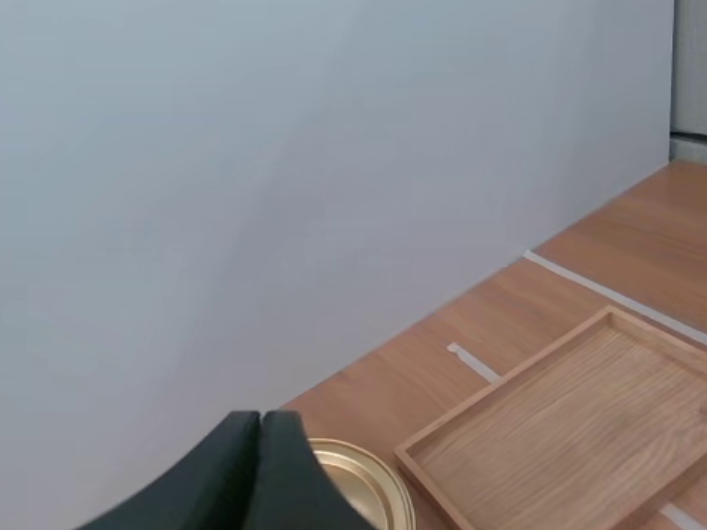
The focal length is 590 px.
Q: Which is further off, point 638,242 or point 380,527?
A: That would be point 638,242.
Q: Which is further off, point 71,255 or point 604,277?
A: The farther one is point 604,277.
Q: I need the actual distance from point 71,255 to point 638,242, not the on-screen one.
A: Looks like 0.592 m.
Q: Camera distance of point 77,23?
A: Approximately 0.390 m.
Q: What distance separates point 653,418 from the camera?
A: About 0.485 m.
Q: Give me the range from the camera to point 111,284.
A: Roughly 0.473 m.
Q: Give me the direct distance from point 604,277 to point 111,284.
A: It's about 0.503 m.
